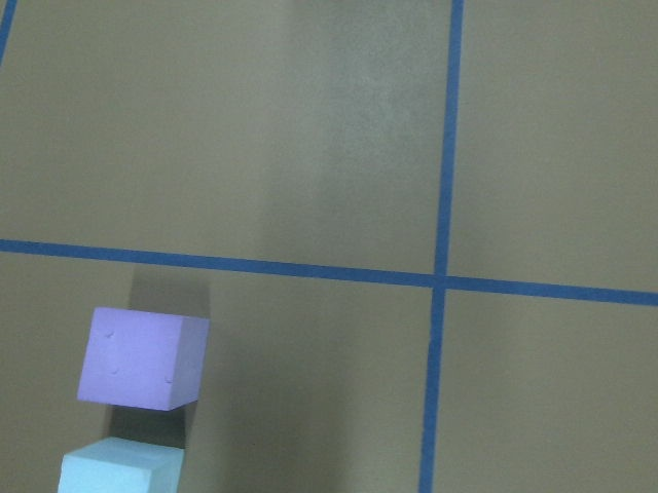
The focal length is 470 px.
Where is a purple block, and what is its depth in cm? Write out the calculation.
Position in the image: (145, 356)
Opposite edges: (87, 352), (201, 366)
Size in pixels = √((201 - 87)² + (366 - 352)²) = 115 px
Real size ≈ 7.8 cm
Distance from the camera = focal length × real size / size in pixels = 470 × 7.8 / 115 = 31.9 cm
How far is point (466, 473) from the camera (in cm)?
33.9
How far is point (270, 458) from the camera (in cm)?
34.7
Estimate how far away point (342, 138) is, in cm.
39.0
